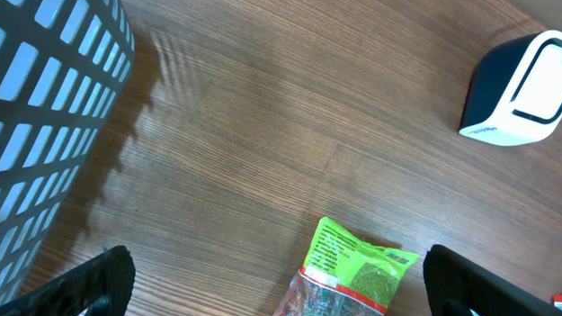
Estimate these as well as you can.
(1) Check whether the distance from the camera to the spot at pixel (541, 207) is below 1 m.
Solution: yes
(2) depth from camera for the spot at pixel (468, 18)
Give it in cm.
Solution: 38.4 cm.
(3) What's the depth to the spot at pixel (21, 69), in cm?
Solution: Close to 13.6 cm.
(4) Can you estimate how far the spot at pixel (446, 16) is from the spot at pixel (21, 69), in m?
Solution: Just about 0.439 m.
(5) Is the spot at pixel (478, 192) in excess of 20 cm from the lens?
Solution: yes
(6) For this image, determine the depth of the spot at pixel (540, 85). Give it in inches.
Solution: I'd estimate 12.4 in.
